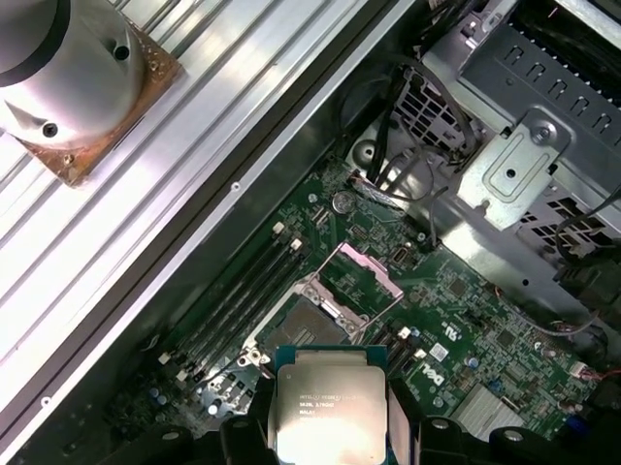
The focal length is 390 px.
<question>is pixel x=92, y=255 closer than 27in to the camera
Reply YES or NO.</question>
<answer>YES</answer>
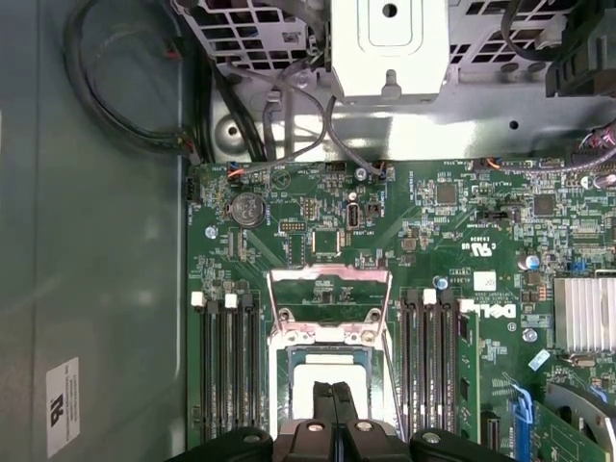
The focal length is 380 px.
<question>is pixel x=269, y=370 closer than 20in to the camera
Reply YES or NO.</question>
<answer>YES</answer>
